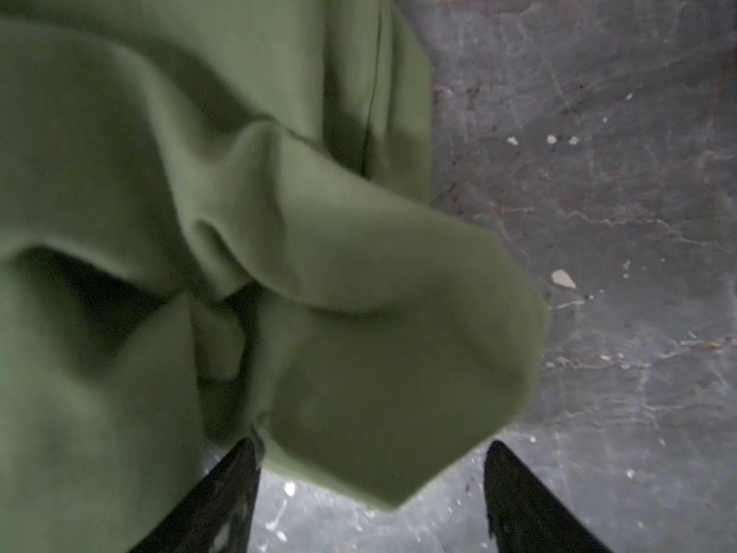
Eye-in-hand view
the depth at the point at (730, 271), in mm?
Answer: About 107 millimeters
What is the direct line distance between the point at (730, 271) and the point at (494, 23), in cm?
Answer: About 11.6 centimeters
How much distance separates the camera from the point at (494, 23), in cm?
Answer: About 10.7 centimeters
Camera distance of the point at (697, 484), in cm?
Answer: About 11.4 centimeters
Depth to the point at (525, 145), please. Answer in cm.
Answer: About 10.9 centimeters
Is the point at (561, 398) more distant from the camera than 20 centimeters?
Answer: No
